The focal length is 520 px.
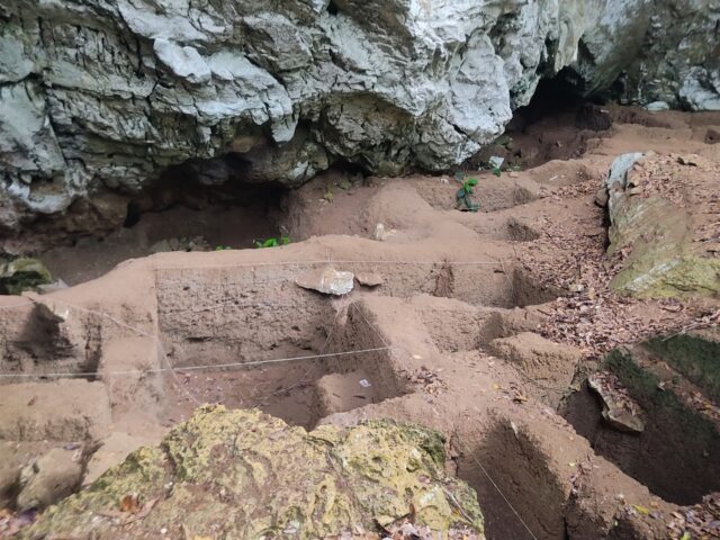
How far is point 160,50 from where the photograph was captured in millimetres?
5992

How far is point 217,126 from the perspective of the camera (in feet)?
23.2

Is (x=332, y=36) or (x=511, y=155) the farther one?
(x=511, y=155)

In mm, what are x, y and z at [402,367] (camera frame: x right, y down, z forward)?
(384, 886, 4707)

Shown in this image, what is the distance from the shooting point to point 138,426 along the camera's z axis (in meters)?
4.33

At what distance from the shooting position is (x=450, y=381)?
4.51 m

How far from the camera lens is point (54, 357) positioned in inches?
201

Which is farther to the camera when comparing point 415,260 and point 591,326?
point 415,260

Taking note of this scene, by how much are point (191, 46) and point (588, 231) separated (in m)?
5.80

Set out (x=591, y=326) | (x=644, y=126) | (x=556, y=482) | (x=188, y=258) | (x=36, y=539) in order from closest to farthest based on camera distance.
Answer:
(x=36, y=539)
(x=556, y=482)
(x=591, y=326)
(x=188, y=258)
(x=644, y=126)

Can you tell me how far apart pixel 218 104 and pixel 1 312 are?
3.51 metres

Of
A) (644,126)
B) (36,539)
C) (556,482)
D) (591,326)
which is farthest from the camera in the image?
(644,126)

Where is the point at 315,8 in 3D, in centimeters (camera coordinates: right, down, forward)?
(-57, -334, 660)

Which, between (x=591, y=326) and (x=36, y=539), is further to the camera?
(x=591, y=326)

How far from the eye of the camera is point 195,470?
2584 mm

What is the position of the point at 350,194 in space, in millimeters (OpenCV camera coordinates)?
(-173, -1374, 9352)

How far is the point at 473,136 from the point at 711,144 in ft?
16.0

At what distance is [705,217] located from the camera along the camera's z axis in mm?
5746

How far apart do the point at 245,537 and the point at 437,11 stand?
7436 mm

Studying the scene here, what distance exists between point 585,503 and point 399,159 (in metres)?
7.14

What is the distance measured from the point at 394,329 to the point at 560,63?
8445mm

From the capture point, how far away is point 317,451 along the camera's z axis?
2705 mm

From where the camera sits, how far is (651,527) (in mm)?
3143
